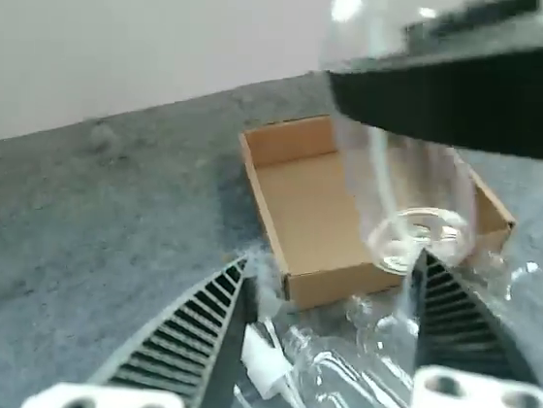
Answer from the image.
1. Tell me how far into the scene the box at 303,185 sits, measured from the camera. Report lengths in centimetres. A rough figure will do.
36 centimeters.
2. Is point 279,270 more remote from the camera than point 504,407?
Yes.
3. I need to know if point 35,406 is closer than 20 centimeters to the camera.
Yes.
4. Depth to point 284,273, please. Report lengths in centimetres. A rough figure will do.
26 centimeters.
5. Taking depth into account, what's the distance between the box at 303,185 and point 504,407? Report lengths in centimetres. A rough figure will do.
29 centimeters.
